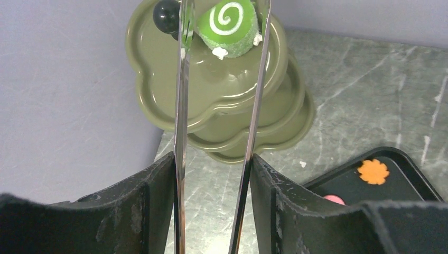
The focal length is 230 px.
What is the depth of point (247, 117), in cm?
35.1
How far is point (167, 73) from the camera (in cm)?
27.3
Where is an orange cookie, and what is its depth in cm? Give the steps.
Pixel: (374, 172)
Opposite edges: (367, 182), (380, 161)
Size in the image = √((380 - 367)² + (182 - 161)²) = 25 px
Physical size ≈ 4.1 cm
Distance = focal length · physical size / size in the image = 230 · 4.1 / 25 = 37.7 cm
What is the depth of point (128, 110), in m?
0.467
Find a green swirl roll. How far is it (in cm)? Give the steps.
Pixel: (227, 24)
Opposite edges: (207, 45), (255, 11)
Size in the image = √((255 - 207)² + (45 - 11)²) = 59 px
Physical size ≈ 5.5 cm
Distance = focal length · physical size / size in the image = 230 · 5.5 / 59 = 21.4 cm
